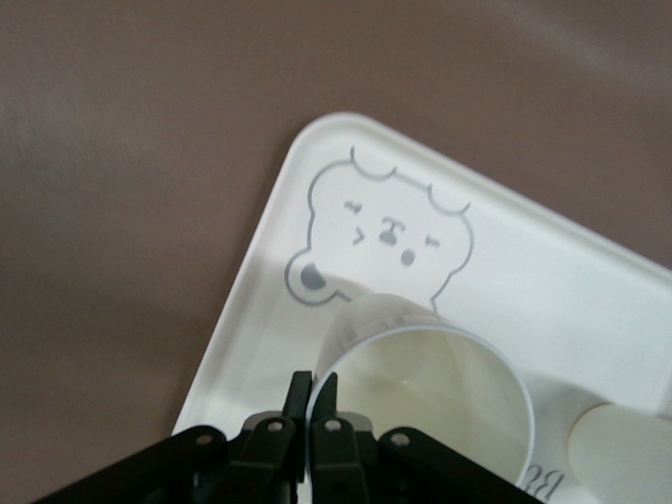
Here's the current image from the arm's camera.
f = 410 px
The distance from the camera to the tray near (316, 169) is 218 mm.
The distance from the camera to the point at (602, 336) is 264 mm.
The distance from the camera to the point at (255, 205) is 217 mm.
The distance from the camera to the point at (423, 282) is 236 mm.
